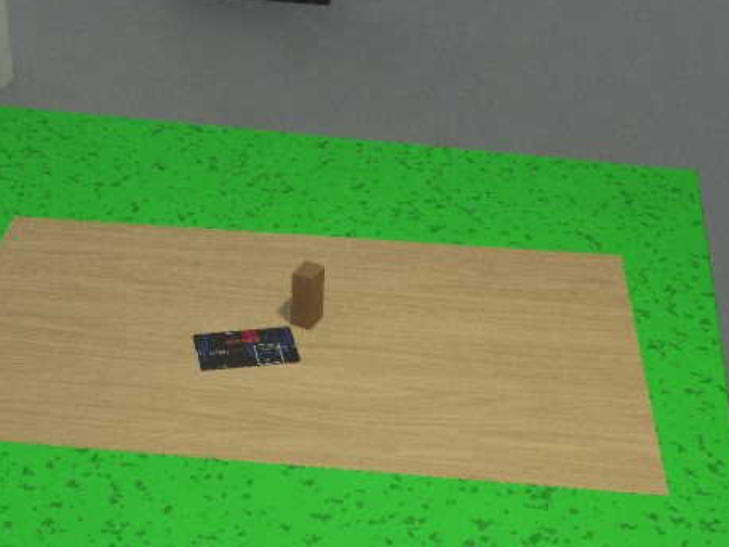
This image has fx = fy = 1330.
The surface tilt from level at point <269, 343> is 0°.
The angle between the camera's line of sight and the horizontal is 31°.
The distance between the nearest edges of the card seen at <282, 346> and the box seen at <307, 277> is 0.5 cm.
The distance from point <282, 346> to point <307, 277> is 6.3 cm.
